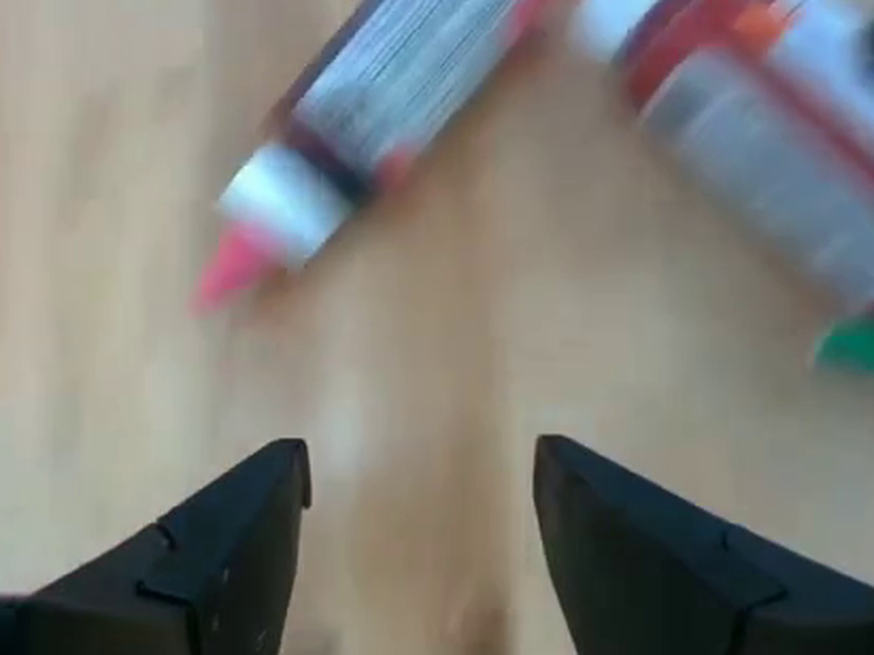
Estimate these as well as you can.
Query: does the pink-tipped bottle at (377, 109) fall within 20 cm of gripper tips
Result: Yes.
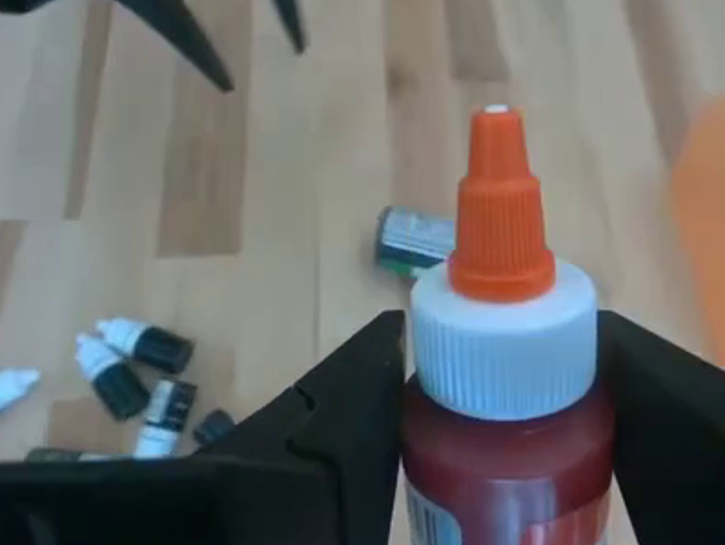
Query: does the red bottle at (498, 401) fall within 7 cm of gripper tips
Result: Yes.
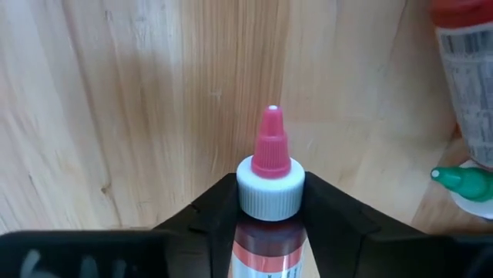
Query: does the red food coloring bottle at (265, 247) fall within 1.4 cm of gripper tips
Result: No.
